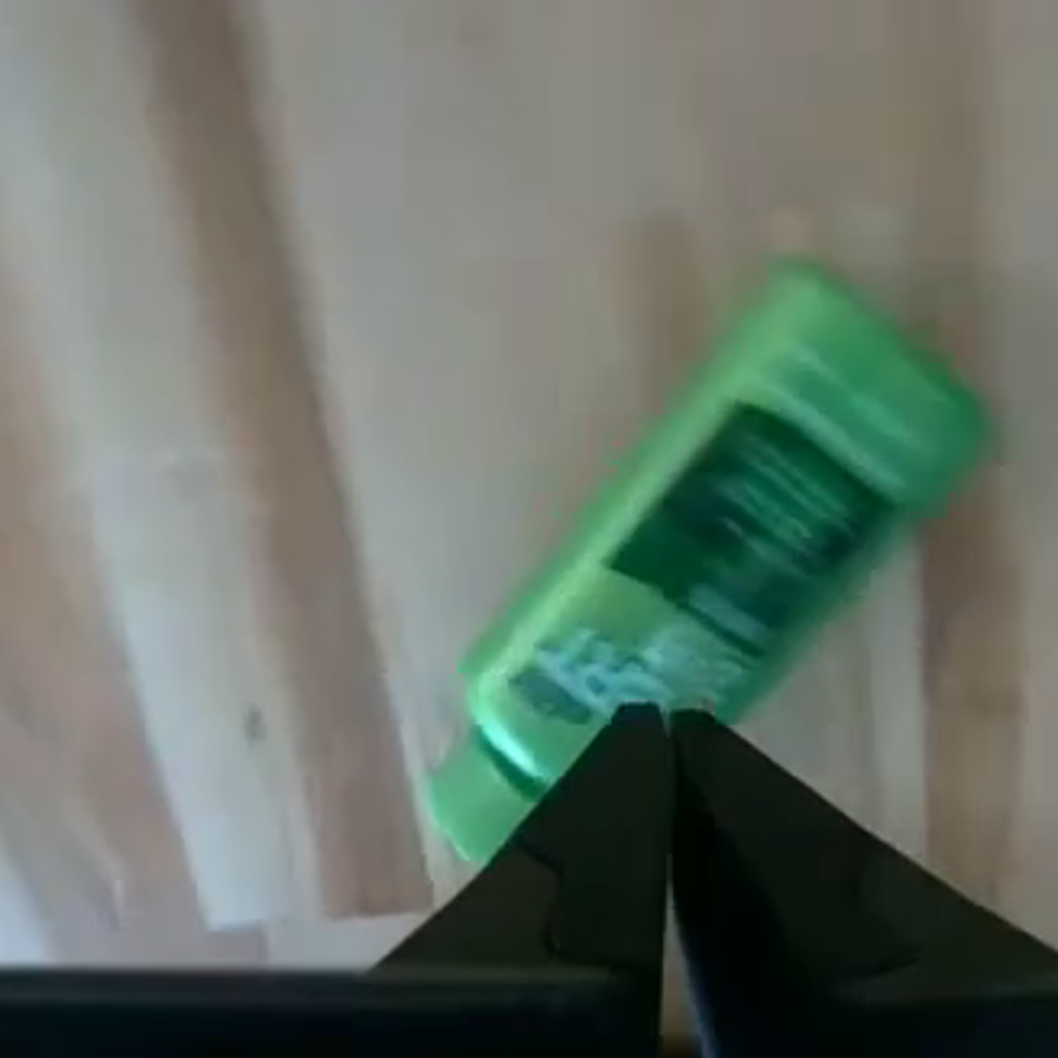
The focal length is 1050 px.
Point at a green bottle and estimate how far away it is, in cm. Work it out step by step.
Position in the image: (697, 580)
Edges: (466, 859), (903, 335)
Span in pixels = √((903 - 466)² + (859 - 335)²) = 682 px
Actual span ≈ 9.9 cm
Depth = focal length × actual span / span in pixels = 1050 × 9.9 / 682 = 15.2 cm
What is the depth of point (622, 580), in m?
0.143
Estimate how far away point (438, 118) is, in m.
0.148
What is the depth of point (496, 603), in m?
0.171
